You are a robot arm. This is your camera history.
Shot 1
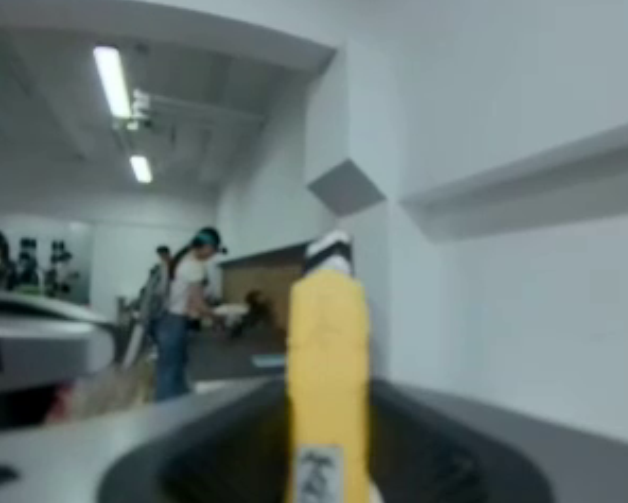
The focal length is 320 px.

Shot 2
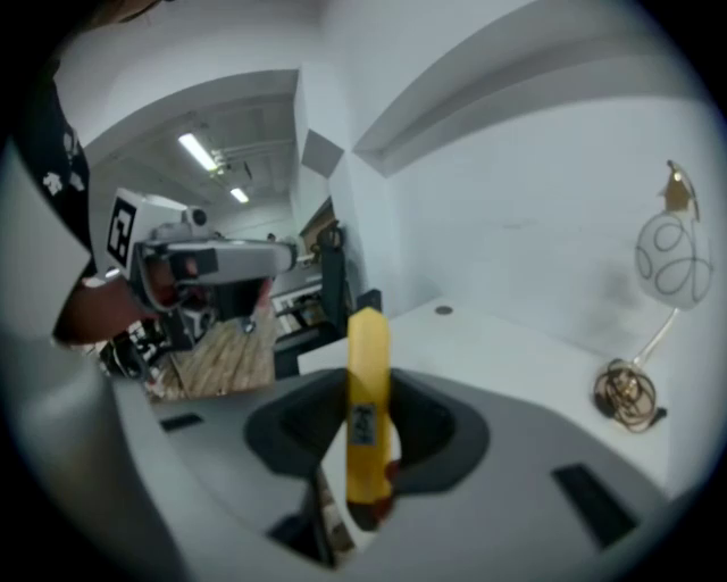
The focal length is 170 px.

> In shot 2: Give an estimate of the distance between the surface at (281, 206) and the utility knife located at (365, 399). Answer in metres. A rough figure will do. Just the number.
7.80
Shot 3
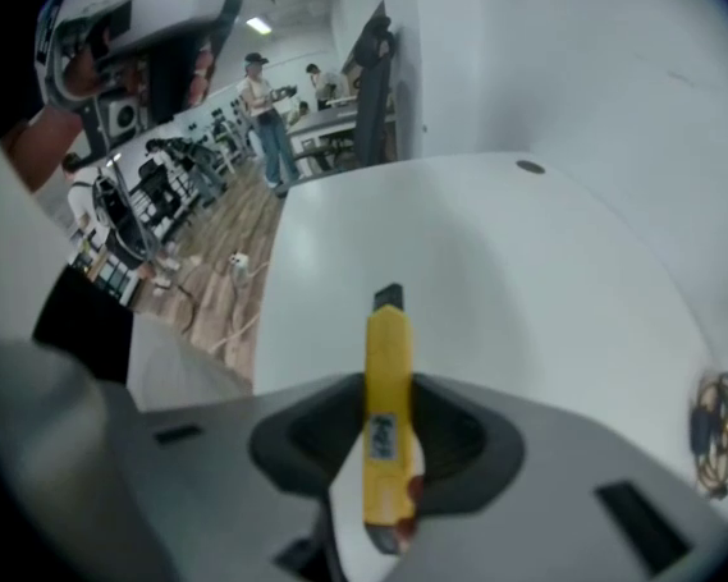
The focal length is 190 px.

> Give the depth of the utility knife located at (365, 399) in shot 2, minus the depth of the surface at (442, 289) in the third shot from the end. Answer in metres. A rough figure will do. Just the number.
-0.95
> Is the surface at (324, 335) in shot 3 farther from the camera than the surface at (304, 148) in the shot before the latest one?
No
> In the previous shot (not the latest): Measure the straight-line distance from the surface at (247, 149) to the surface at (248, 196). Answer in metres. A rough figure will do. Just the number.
4.45
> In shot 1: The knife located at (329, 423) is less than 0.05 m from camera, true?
No
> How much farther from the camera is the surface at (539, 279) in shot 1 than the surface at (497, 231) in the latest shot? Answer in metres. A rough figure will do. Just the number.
0.51
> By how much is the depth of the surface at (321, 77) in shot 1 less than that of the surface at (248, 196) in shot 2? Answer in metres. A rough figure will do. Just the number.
4.16
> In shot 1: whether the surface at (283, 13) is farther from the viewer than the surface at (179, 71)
No
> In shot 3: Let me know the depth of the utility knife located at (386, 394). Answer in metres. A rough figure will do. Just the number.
0.10
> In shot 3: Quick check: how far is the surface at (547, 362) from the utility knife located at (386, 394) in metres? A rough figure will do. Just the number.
0.14
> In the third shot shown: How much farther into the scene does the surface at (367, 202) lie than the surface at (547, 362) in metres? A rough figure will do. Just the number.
0.17
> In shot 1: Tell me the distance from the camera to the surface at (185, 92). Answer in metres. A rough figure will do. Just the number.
3.43
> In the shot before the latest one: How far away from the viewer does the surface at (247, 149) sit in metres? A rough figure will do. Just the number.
2.05
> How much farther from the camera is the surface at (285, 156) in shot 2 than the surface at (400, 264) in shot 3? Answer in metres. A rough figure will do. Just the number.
3.09
